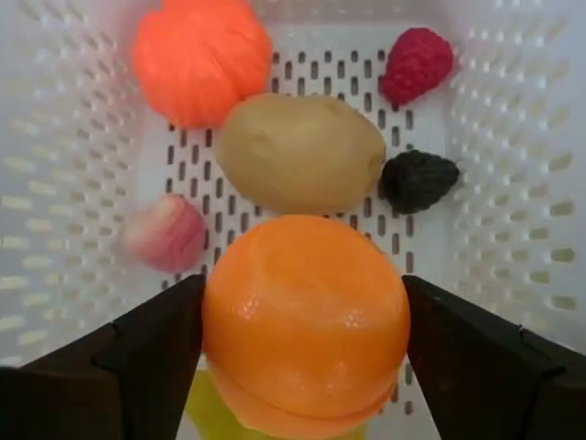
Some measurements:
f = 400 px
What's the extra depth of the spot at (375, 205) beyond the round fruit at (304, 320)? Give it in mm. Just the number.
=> 81
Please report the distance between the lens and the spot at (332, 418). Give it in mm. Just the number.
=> 80
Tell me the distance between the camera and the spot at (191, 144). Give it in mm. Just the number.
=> 166
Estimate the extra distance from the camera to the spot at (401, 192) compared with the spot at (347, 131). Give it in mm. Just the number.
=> 22
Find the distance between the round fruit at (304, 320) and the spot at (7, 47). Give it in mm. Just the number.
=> 110
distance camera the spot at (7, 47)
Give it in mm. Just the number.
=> 106
